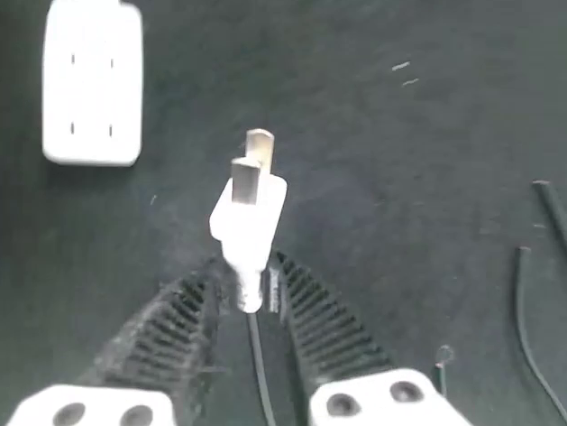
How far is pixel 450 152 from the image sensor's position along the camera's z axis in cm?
19.9

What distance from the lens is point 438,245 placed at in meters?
0.204

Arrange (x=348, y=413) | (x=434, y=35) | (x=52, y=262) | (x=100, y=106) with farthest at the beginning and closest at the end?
(x=434, y=35) > (x=52, y=262) > (x=100, y=106) > (x=348, y=413)

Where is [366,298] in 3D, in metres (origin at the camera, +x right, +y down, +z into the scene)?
(0.040, 0.041, 0.197)

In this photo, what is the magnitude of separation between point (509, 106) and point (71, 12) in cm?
19.5

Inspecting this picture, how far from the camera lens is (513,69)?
0.202 m

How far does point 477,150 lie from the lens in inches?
7.99

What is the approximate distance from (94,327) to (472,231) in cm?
18.0

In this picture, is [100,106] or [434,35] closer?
[100,106]

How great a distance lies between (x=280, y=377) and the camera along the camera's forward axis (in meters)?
0.189

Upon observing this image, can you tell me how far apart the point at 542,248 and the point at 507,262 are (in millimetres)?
23

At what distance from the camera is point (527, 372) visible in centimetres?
23.0

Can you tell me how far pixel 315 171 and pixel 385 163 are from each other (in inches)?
1.35

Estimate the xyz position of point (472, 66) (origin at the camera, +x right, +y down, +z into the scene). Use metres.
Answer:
(0.090, -0.070, 0.196)

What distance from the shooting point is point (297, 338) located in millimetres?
92

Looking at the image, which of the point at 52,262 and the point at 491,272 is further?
the point at 491,272

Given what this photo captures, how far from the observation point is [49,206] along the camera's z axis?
15.4cm
